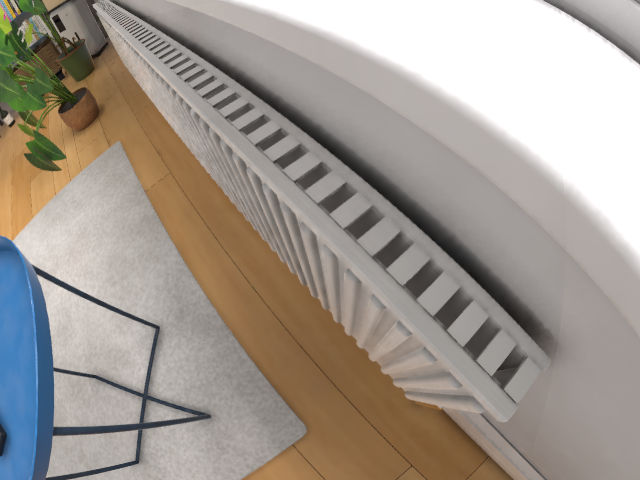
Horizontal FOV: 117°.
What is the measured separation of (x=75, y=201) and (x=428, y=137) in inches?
55.13

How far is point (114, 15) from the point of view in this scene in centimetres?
64.9

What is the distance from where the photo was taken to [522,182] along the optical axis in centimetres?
9.8

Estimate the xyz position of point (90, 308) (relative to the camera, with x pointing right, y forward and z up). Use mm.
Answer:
(-762, 828, -227)

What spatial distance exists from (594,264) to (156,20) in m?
0.852

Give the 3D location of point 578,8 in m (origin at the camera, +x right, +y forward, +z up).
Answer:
(0.218, 0.146, 0.195)

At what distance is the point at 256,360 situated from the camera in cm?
74.5

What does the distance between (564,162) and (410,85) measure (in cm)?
6.8

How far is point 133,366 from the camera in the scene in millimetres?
742

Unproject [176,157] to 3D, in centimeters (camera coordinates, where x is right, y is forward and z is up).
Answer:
(-54.8, 108.1, 31.5)

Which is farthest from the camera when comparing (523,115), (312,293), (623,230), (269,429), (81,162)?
(81,162)

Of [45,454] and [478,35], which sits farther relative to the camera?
[45,454]

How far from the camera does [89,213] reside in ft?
3.291

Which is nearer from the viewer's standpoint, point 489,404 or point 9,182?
point 489,404

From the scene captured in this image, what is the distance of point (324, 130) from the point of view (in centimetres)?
31.7

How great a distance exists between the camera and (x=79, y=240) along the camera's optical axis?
0.951 metres

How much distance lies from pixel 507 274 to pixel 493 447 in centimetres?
55.6

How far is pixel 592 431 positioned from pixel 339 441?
0.574m

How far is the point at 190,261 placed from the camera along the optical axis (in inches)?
34.75

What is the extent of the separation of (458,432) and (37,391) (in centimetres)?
82.7

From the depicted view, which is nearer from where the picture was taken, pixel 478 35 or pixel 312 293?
pixel 478 35

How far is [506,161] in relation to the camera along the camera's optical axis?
9.9 centimetres

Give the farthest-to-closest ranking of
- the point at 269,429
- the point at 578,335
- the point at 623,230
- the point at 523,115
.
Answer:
the point at 269,429 > the point at 578,335 > the point at 523,115 > the point at 623,230
